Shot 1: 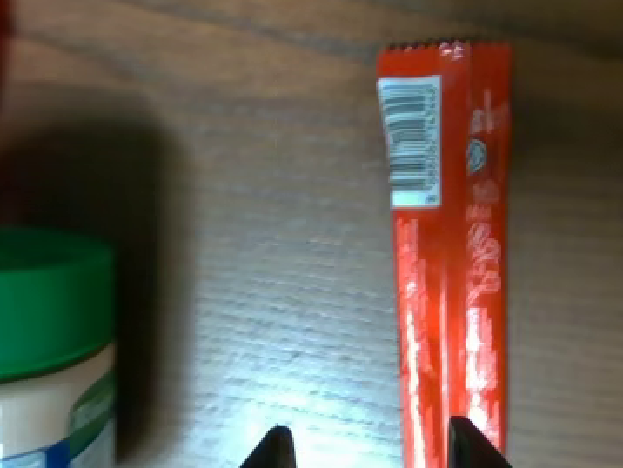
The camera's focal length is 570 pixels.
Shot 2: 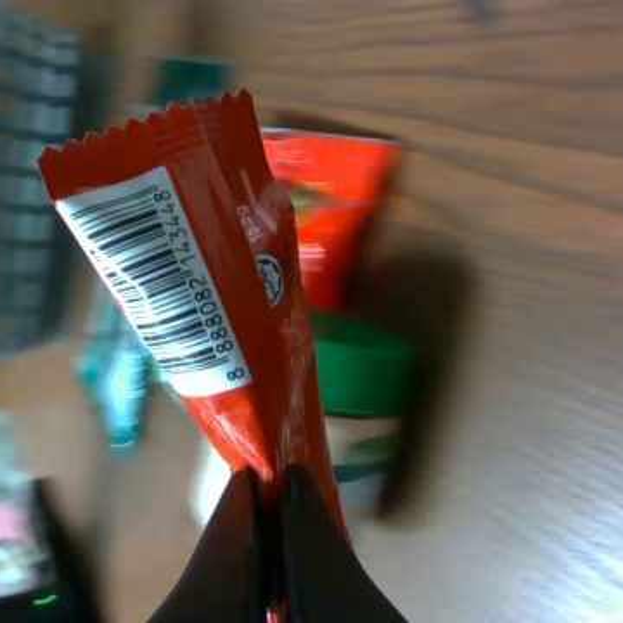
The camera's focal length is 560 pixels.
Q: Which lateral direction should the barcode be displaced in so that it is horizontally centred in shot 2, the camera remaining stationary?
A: right
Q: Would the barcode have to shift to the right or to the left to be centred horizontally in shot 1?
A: left
